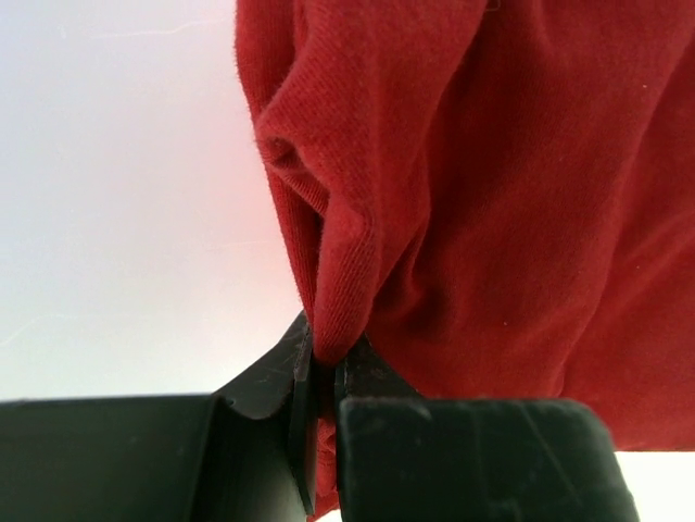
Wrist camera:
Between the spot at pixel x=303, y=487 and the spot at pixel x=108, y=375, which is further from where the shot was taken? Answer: the spot at pixel x=108, y=375
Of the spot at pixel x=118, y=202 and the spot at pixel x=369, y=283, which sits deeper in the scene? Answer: the spot at pixel x=118, y=202
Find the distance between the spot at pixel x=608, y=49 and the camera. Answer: 13.8 centimetres
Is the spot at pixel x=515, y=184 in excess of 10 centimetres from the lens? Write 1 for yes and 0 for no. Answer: 1
